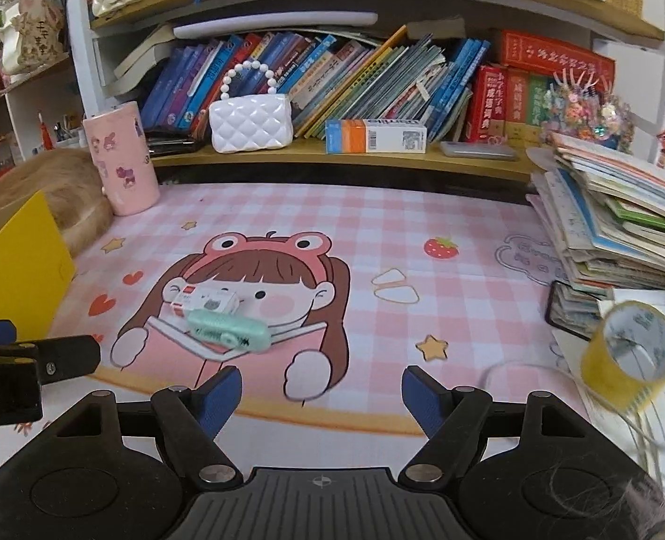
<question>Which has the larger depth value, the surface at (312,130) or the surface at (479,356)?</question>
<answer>surface at (312,130)</answer>
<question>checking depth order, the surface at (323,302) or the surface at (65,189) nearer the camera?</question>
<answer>surface at (323,302)</answer>
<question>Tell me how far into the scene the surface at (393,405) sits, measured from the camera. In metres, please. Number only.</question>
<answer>0.215</answer>
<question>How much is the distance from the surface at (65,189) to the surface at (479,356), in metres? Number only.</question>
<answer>0.551</answer>
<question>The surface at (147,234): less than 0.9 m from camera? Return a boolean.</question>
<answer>true</answer>
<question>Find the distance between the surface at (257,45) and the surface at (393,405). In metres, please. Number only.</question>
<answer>0.525</answer>
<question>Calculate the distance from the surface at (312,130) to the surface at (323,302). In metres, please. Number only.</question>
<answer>0.329</answer>
